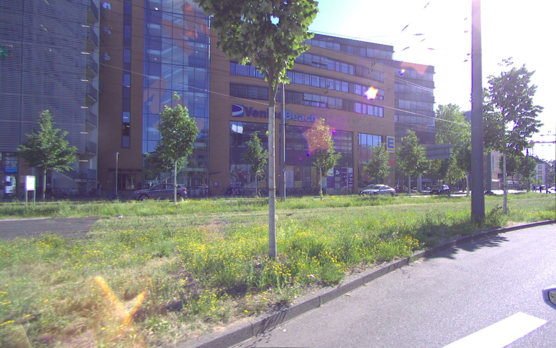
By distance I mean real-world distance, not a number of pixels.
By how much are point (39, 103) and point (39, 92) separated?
106 centimetres

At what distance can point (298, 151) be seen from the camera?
45.6 meters

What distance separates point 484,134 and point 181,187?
73.1 ft

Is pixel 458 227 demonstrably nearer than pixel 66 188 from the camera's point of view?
Yes

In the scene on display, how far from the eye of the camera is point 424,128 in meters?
61.7

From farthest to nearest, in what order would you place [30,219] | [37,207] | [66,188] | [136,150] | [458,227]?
1. [136,150]
2. [66,188]
3. [37,207]
4. [30,219]
5. [458,227]

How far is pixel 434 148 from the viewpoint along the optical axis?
44180mm

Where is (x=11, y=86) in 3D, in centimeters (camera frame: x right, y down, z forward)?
(-2778, -888, 2947)

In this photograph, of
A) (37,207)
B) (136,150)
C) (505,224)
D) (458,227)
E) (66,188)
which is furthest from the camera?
(136,150)

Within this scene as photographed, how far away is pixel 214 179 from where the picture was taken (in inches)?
1604

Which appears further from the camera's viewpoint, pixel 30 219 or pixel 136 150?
pixel 136 150

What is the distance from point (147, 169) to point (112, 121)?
727 centimetres

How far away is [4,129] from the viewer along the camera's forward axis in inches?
1145

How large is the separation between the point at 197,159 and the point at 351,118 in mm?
27834

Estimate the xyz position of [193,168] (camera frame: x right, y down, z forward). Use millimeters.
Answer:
(-11177, -926, 36695)

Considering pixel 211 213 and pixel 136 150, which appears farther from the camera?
pixel 136 150

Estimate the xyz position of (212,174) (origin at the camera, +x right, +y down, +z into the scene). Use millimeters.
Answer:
(-9633, -272, 40704)

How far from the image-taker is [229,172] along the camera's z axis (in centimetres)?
4166

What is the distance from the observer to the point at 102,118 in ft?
121

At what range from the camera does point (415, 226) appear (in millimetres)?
8602

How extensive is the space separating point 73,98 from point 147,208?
24.7 metres

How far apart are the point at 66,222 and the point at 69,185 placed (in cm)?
2654

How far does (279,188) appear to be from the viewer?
44108 mm
